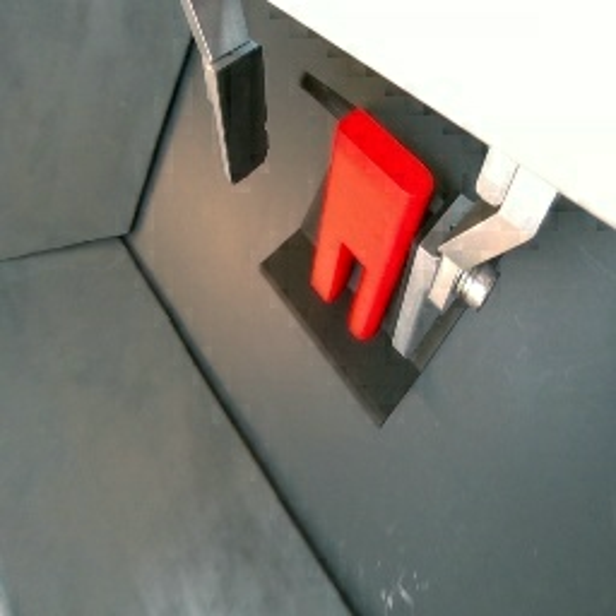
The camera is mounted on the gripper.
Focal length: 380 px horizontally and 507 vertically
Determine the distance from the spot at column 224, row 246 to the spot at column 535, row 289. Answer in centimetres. 24.1 centimetres
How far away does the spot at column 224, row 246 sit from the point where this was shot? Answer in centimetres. 34.0 centimetres
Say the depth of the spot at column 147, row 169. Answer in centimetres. 37.8 centimetres
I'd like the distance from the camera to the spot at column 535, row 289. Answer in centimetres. 21.6 centimetres
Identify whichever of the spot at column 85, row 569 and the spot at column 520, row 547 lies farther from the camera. The spot at column 85, row 569
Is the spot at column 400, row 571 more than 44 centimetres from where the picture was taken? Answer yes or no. No
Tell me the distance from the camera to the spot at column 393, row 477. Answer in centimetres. 27.3 centimetres
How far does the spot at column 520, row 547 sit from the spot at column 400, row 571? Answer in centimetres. 8.5 centimetres
